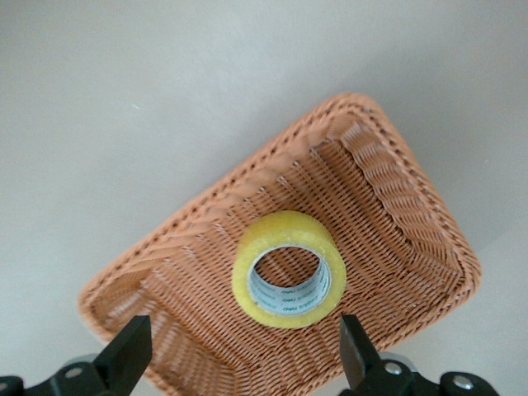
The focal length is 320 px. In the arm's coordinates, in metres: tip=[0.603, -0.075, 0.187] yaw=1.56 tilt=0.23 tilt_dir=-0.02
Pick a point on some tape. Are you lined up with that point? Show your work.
Tape: at (280, 229)
Going straight down, the gripper lands at: (256, 204)
Offset right in the picture ≈ 0.023 m
Offset up in the picture ≈ -0.009 m
Picture right, in the arm's axes = (cos(yaw), sin(yaw)) = (cos(1.56), sin(1.56)) = (0.011, 1.000)
Picture up, in the arm's axes = (-sin(yaw), cos(yaw)) = (-1.000, 0.011)
Move = offset right × picture right + offset up × picture up = 0.023 × (0.011, 1.000) + (-0.009) × (-1.000, 0.011) = (0.009, 0.023) m
Target = tip + move = (0.603, -0.075) + (0.009, 0.023) = (0.612, -0.052) m
Distance to move = √(0.009² + 0.023²) = 0.025 m
Lined up (within 0.02 m)? 0.025 ≥ 0.02, so no
